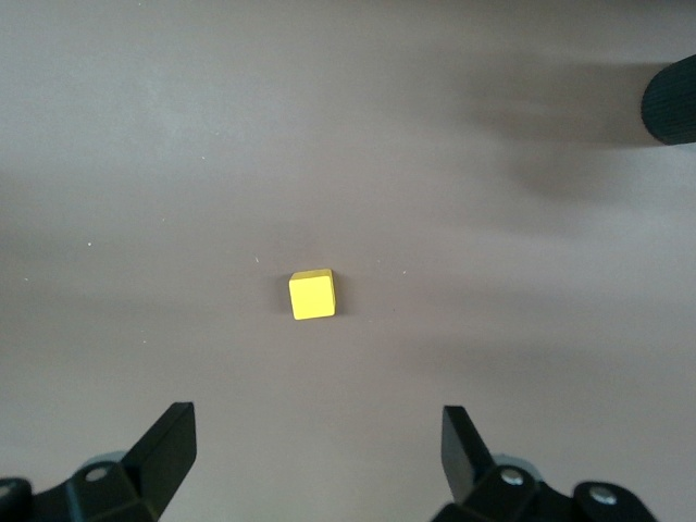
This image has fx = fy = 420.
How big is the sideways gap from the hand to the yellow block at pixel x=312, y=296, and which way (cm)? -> My estimate is 3.1 centimetres left.
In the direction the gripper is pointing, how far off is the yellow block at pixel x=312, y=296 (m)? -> Close to 0.340 metres.
